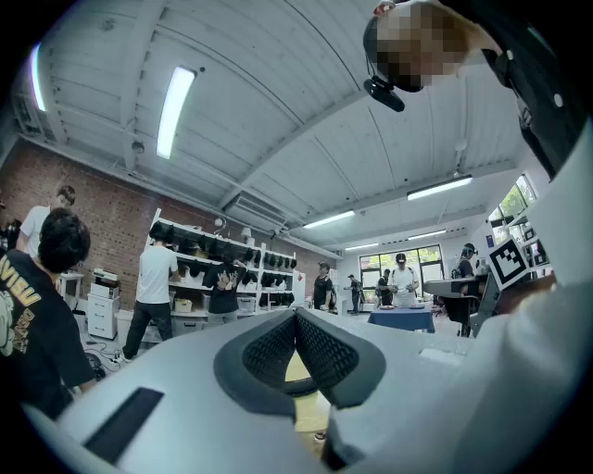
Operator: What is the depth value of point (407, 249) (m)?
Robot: Maybe 5.154 m.
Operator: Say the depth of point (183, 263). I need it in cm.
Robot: Depth: 196.6 cm.
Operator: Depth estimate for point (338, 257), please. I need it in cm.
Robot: 628.1 cm from the camera.
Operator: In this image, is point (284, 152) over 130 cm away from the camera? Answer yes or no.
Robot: Yes.
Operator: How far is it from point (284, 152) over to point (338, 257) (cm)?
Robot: Close to 544.7 cm.
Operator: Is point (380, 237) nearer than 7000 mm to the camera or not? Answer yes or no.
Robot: Yes.
